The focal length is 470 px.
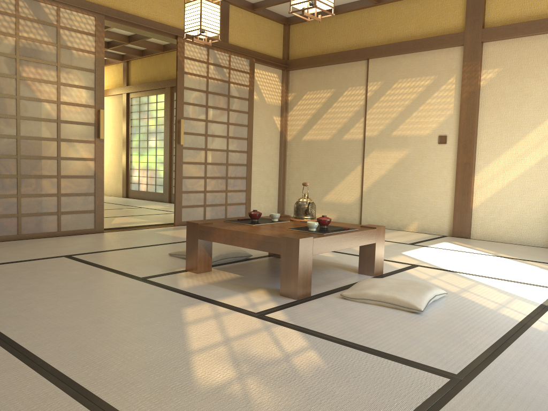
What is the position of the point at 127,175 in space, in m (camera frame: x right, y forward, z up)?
(-3.15, 10.22, 0.64)

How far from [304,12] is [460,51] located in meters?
3.08

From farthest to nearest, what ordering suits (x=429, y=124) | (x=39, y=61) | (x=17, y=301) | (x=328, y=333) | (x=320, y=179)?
(x=320, y=179), (x=429, y=124), (x=39, y=61), (x=17, y=301), (x=328, y=333)

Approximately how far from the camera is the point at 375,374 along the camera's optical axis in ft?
5.68

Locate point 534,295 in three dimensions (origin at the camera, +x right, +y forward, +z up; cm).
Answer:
(162, 295, -56)

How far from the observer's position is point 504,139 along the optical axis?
525 cm

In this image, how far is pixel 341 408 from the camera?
148cm

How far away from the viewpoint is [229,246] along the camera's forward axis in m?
3.93

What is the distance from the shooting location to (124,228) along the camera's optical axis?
215 inches

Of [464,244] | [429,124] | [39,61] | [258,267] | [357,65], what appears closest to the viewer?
[258,267]

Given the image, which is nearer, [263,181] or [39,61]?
[39,61]

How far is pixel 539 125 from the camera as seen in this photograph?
5.01m

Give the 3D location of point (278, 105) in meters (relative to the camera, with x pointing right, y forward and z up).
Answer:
(0.07, 7.20, 1.52)

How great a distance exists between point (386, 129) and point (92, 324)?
487cm

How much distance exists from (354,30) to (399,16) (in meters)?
0.67

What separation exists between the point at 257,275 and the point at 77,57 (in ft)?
10.1

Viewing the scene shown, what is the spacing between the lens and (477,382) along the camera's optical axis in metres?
1.69

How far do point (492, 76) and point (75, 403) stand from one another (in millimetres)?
5322

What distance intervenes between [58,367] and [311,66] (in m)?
5.93

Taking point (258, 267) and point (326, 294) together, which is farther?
point (258, 267)

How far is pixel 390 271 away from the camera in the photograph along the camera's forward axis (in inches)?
140

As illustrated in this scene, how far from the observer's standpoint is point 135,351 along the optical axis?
1871 millimetres

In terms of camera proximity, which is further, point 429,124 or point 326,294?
point 429,124
